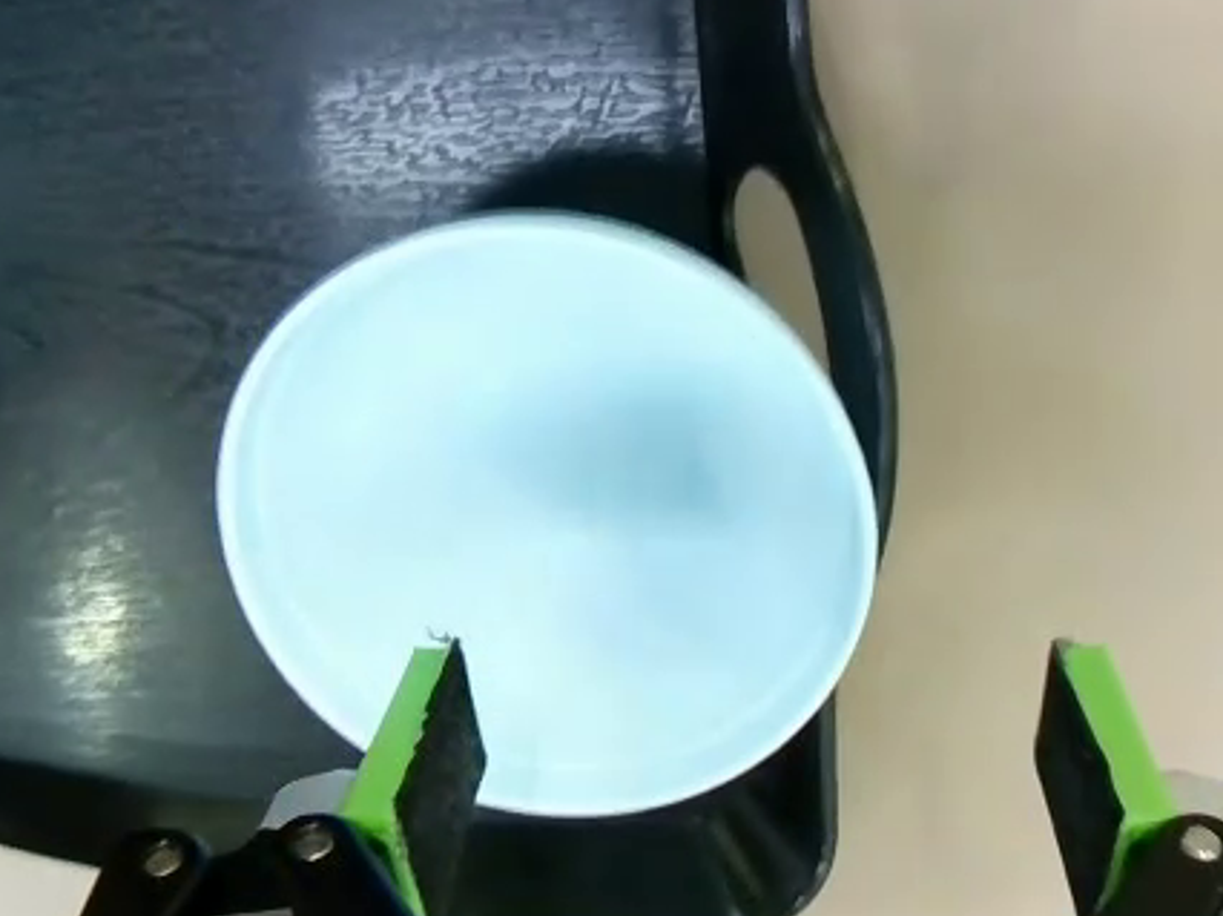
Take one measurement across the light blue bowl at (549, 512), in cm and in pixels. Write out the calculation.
Real size ≈ 10.9 cm
Opposite edges: (248, 370), (851, 652)
Size in pixels = sqrt((851 - 248)^2 + (652 - 370)^2) = 666 px
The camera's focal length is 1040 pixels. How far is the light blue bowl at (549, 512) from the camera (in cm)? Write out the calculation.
Distance from the camera = focal length * real size / size in pixels = 1040 * 10.9 / 666 = 17.0 cm
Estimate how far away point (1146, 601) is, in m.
0.233
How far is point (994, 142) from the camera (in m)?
0.195
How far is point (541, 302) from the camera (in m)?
0.154
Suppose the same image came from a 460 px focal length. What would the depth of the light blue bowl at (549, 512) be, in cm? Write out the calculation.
Distance from the camera = focal length * real size / size in pixels = 460 * 10.9 / 666 = 7.5 cm
